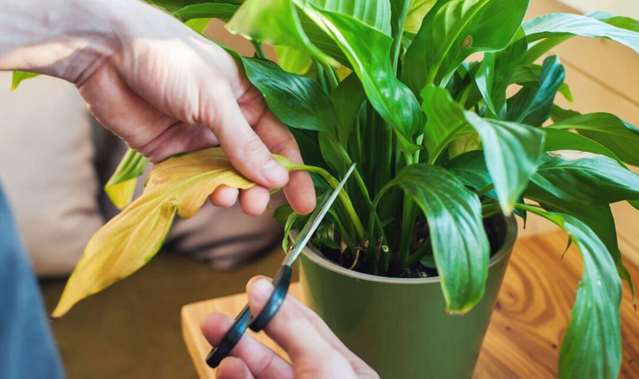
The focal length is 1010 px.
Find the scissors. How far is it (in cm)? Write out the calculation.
Location: (277, 282)
Edge pixels: (216, 366), (354, 165)
Apparent size = √((354 - 216)² + (366 - 165)²) = 244 px
Physical size ≈ 15.9 cm
Distance = focal length · physical size / apparent size = 1010 · 15.9 / 244 = 65.8 cm
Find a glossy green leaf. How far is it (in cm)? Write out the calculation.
Location: (591, 306)
Edge pixels: (581, 221), (597, 377)
Apparent size = √((597 - 581)² + (377 - 221)²) = 157 px
Physical size ≈ 9.8 cm
Distance = focal length · physical size / apparent size = 1010 · 9.8 / 157 = 63.0 cm
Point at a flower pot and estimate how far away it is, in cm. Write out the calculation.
Location: (403, 314)
Edge pixels: (310, 305), (488, 322)
Apparent size = √((488 - 310)² + (322 - 305)²) = 179 px
Physical size ≈ 13.0 cm
Distance = focal length · physical size / apparent size = 1010 · 13.0 / 179 = 73.4 cm
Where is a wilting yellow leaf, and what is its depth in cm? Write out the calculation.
Location: (149, 220)
Edge pixels: (53, 312), (221, 153)
Apparent size = √((221 - 53)² + (312 - 153)²) = 231 px
Physical size ≈ 14.9 cm
Distance = focal length · physical size / apparent size = 1010 · 14.9 / 231 = 65.1 cm
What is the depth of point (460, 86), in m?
0.79
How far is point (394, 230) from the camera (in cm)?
77.4
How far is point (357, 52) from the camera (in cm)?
62.6
